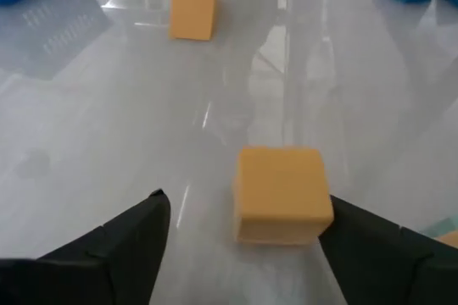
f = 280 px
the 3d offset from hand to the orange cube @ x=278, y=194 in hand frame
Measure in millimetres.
10 millimetres to the right / 12 millimetres up / 16 millimetres back
